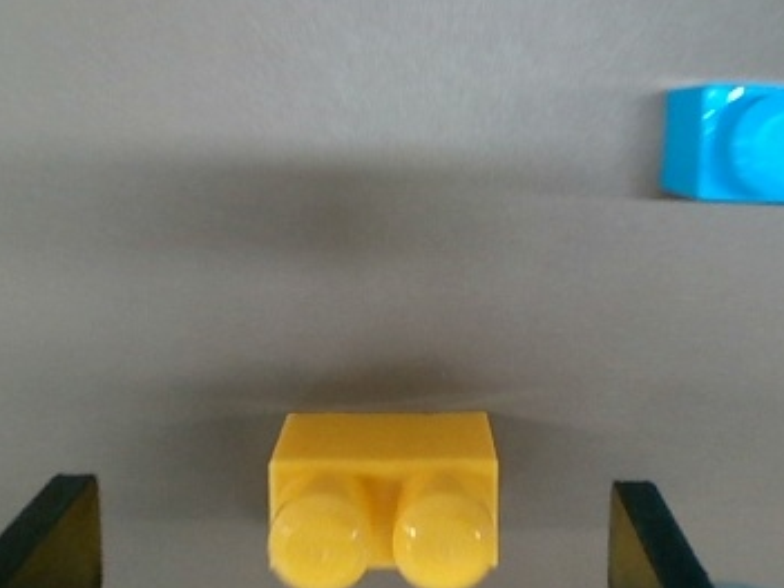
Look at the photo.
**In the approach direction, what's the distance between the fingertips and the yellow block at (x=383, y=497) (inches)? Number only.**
2.5

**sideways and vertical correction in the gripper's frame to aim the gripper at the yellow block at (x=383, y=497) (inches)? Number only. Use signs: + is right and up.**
(0.1, -1.2)

